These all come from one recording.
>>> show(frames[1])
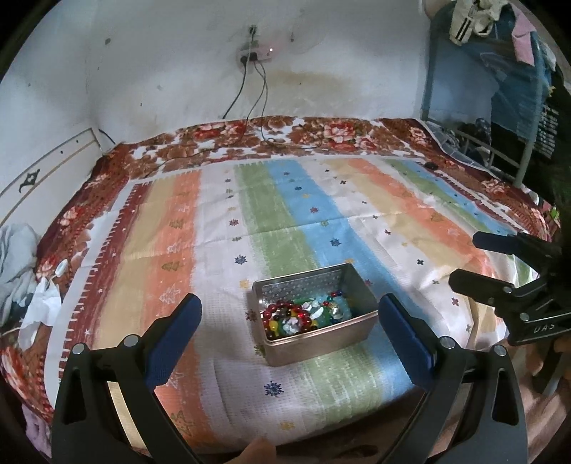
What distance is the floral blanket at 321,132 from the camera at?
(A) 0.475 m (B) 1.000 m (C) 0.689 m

(B)

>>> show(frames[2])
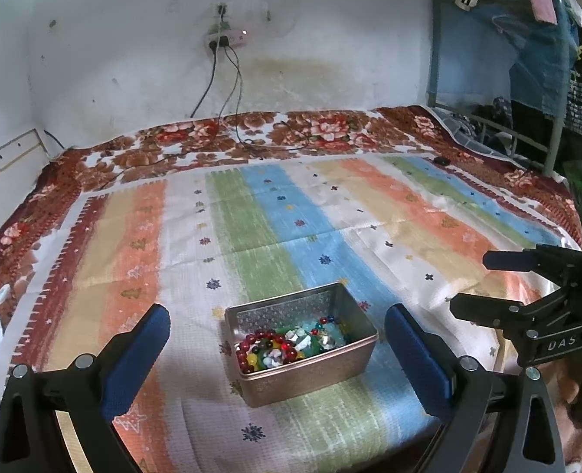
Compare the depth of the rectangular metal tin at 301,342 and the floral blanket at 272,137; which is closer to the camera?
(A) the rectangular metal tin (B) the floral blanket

(A)

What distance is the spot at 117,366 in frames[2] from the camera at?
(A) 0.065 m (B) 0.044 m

(A)

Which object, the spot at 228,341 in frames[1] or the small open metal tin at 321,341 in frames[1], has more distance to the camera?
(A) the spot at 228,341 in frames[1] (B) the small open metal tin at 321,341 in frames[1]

(A)

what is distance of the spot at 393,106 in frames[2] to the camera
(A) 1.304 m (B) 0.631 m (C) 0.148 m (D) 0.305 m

(A)

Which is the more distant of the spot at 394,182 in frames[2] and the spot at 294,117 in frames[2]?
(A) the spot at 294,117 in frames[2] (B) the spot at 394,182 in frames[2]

(A)

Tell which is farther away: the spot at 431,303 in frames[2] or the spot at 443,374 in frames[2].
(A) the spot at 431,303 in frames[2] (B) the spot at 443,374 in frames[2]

(A)

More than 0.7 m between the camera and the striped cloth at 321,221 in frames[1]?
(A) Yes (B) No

(B)

